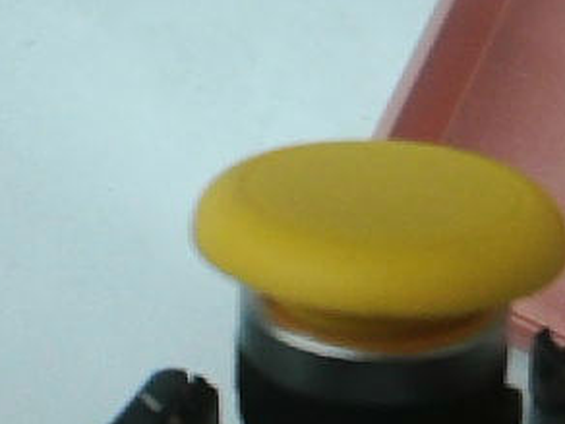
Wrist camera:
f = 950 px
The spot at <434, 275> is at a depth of 9.5 centimeters.
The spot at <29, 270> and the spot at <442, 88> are 16.8 centimeters apart.
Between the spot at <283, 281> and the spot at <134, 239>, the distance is 26.6 centimeters.
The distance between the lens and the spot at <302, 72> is 35.3 centimeters.
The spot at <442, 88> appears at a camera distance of 29.4 centimeters.
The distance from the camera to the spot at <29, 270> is 36.0 centimeters.
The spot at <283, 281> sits 9.6 centimeters from the camera.
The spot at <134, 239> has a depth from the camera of 35.6 centimeters.
